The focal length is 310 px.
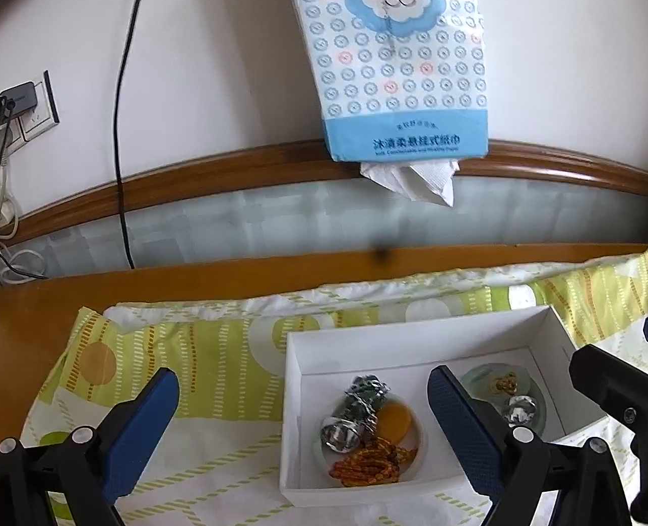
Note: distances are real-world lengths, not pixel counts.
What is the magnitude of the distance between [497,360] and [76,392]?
317 mm

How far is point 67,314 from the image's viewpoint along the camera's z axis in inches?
11.39

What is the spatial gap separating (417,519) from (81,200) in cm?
47.9

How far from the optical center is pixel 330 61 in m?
0.206

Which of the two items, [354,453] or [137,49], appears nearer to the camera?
[354,453]

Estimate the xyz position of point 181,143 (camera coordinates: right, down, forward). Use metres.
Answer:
(-0.165, -0.144, 0.319)

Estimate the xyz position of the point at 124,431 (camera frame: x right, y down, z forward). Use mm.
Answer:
(-53, 44, 61)

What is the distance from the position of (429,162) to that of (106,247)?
17.24 inches

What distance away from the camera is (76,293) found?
0.322 metres

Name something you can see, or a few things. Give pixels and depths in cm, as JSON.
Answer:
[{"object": "green-patterned cloth", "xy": [212, 353], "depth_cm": 21.3}, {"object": "shallow white cardboard box", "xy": [409, 338], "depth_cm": 18.5}]

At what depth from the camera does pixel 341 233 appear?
39.4cm

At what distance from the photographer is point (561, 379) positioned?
6.10 inches

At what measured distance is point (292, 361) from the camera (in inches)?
6.57

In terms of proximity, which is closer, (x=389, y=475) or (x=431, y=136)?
(x=389, y=475)

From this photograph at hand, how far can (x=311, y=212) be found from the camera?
37.5cm

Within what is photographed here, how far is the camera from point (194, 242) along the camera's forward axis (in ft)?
1.258

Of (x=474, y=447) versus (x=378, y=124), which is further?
(x=378, y=124)

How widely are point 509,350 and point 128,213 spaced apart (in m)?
0.448
